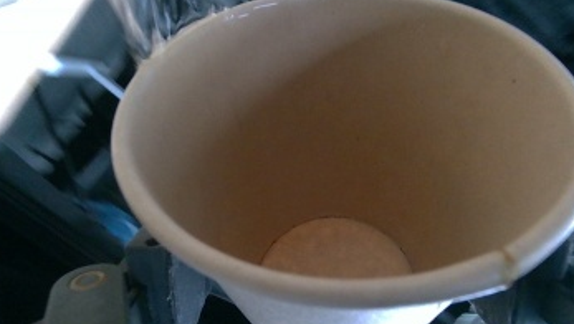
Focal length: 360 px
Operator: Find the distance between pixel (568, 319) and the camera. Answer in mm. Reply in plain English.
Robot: 63 millimetres or so.
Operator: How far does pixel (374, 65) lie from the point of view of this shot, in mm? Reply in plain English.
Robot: Maybe 97 millimetres.
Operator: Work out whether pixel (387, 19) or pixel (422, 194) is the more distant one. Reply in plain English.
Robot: Looks like pixel (422, 194).
